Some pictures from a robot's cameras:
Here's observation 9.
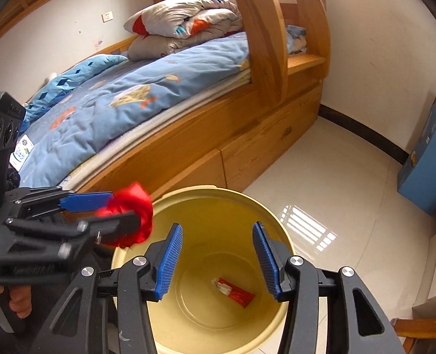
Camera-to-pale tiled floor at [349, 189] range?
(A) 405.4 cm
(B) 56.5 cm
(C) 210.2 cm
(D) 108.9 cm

B

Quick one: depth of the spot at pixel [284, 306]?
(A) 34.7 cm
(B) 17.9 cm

B

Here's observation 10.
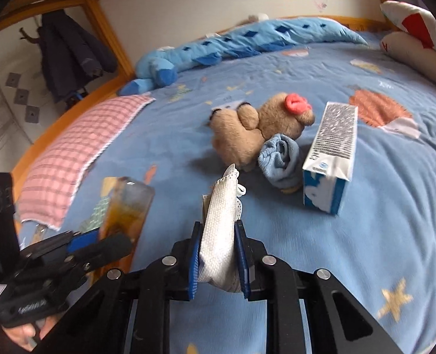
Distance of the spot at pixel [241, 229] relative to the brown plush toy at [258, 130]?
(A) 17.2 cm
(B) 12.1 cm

B

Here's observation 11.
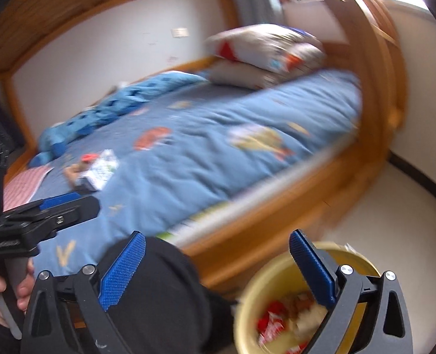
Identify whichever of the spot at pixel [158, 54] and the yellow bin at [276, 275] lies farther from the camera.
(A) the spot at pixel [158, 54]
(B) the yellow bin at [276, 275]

A

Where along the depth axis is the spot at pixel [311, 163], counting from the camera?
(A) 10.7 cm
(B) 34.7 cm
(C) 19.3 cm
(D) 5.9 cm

B

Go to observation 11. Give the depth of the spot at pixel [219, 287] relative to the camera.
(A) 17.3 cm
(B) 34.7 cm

B

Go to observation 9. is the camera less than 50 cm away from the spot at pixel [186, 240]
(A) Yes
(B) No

A

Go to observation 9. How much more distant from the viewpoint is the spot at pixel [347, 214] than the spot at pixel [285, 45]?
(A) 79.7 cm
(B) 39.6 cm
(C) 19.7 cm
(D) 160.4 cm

C

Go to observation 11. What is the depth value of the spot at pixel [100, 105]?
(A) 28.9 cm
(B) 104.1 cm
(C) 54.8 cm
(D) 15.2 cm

B

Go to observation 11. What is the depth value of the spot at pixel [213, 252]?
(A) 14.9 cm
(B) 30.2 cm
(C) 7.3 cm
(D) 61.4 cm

B

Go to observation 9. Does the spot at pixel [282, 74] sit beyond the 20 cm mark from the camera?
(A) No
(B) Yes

B

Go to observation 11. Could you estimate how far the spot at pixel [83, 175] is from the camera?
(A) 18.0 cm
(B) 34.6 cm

B

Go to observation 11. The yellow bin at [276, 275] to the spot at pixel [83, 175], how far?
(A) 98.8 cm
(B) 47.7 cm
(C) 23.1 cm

B

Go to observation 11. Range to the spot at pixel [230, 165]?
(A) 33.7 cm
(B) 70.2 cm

A

